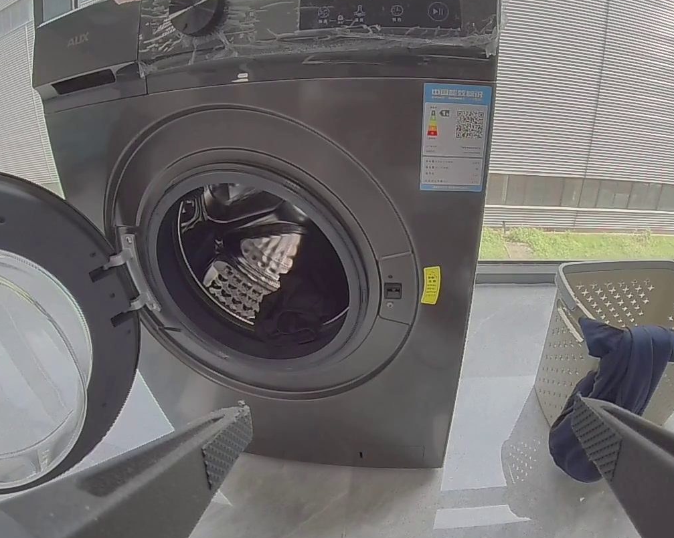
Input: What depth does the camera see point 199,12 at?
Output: Its depth is about 28.1 centimeters.
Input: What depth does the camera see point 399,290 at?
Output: Its depth is about 42.4 centimeters.
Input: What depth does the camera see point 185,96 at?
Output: Its depth is about 34.3 centimeters.
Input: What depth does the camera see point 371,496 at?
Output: Its depth is about 62.7 centimeters.
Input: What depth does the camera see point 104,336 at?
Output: Its depth is about 46.8 centimeters.
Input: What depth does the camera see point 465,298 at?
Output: Its depth is about 40.8 centimeters.
